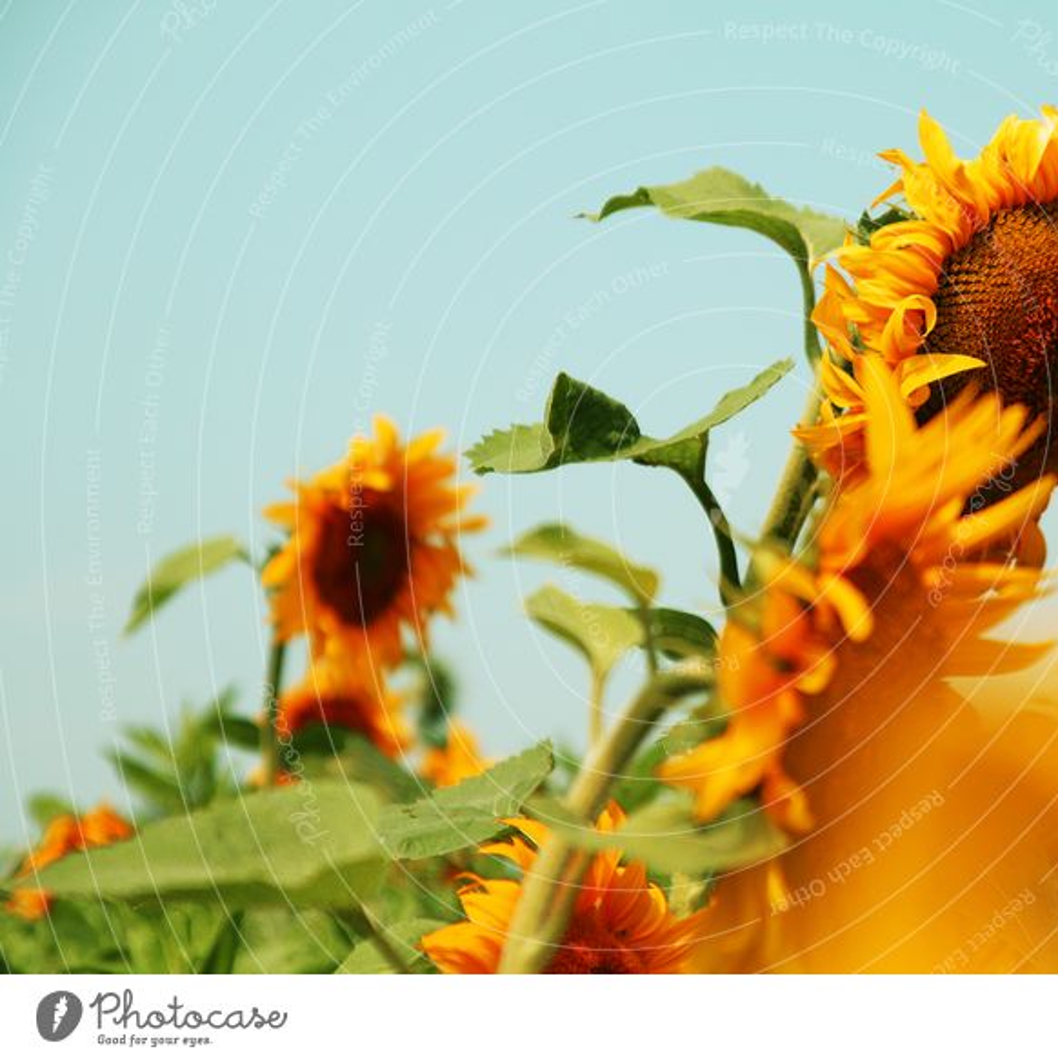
Estimate depth: the sunflower located at (860, 578). Answer in cm.
104.8 cm

How distant is the spot at pixel (706, 697) from the sunflower center disc located at (1040, 328)? Answer in cm.
23.3 cm

Not the pixel distance, the real one: how far is the green leaf located at (240, 855) from the sunflower located at (860, 578)? Answer in cm.
31.3 cm

What distance is the sunflower center disc located at (1040, 328) from the camera at? Answer in cm.
107.3 cm

Need depth of the green leaf located at (240, 855) from the camera. Answer in cm.
105.7 cm

